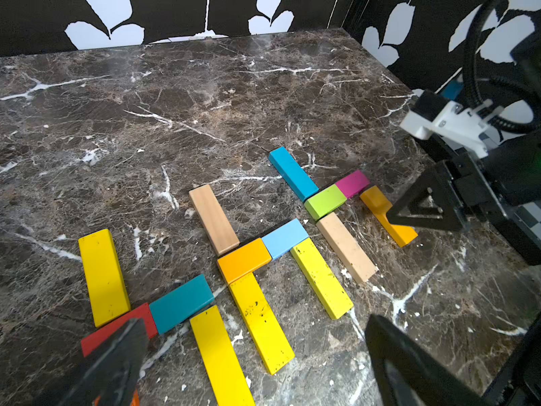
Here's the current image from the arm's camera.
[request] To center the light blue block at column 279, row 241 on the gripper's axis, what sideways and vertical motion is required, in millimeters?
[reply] right: 35 / down: 91
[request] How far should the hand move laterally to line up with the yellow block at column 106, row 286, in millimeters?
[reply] left: 148
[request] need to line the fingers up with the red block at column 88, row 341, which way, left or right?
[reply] left
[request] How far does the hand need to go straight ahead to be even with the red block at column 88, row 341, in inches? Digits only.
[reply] 2.6
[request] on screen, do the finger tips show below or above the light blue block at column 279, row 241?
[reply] below
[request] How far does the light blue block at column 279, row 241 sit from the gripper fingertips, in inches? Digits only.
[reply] 7.8
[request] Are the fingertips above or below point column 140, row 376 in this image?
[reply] above
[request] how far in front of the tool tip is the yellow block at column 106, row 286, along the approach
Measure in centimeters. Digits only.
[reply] 10.5
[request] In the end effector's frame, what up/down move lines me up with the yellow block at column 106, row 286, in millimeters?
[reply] down: 92
